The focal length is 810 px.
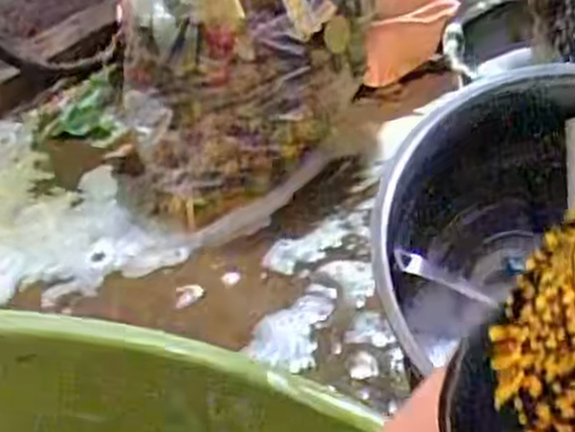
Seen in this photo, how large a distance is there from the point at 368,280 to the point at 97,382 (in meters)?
0.496

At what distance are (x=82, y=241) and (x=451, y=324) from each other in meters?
0.520

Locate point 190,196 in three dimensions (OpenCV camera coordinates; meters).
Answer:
(-0.125, -0.024, 1.041)

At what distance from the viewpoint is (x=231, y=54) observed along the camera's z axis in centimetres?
101.9

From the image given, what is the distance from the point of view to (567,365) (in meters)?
0.188

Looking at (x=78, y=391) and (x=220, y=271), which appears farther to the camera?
(x=220, y=271)

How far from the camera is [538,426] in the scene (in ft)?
0.622

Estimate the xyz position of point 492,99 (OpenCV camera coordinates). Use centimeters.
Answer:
(18.8, -10.6, 74.3)

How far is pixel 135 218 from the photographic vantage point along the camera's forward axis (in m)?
1.073

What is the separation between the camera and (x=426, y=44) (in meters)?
1.271

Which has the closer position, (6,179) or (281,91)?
(281,91)

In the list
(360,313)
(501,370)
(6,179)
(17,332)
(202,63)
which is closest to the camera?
(501,370)

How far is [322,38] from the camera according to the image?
107.1cm

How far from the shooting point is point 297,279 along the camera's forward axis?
3.138ft

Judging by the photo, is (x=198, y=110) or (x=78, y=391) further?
(x=198, y=110)

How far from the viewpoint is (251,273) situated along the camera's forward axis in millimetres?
962

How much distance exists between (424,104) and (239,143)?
0.359 m

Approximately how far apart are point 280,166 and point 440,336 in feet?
1.365

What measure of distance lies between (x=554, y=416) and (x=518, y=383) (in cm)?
1.3

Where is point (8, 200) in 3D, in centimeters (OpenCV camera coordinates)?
(-40.9, -2.1, 118.4)

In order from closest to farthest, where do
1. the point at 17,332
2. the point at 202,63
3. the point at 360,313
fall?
the point at 17,332 < the point at 360,313 < the point at 202,63

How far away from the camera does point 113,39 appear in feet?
4.639

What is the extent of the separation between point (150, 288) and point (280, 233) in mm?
179
